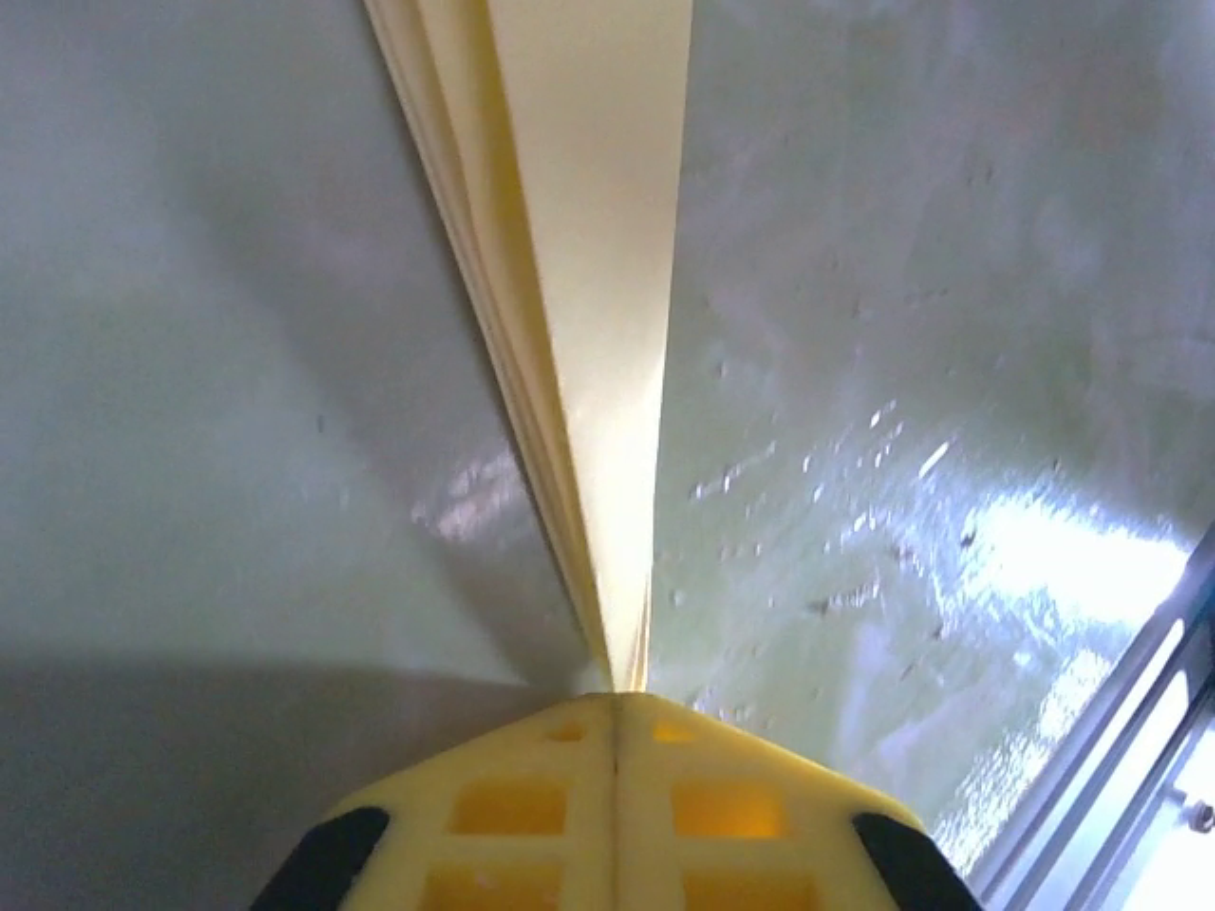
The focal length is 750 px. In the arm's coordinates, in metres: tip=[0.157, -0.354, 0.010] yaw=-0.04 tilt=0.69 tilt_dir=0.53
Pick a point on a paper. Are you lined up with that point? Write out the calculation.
Paper: pixel (591, 287)
Where the gripper would land, going straight down: (616, 688)
Error right in the picture ≈ -0.005 m
Error up in the picture ≈ 0.050 m
Picture right, in the arm's axes = (cos(yaw), sin(yaw)) = (cos(-0.04), sin(-0.04)) = (0.999, -0.040)
Picture up, in the arm's axes = (-sin(yaw), cos(yaw)) = (0.040, 0.999)
Move = error right · picture right + error up · picture up = -0.005 · (0.999, -0.040) + 0.050 · (0.040, 0.999) = (-0.003, 0.050) m
Goal = tip + move = (0.157, -0.354) + (-0.003, 0.050) = (0.154, -0.304) m
Distance to move = √((-0.003)² + 0.050²) = 0.050 m
Lined up (within 0.02 m)? 0.050 ≥ 0.02, so no
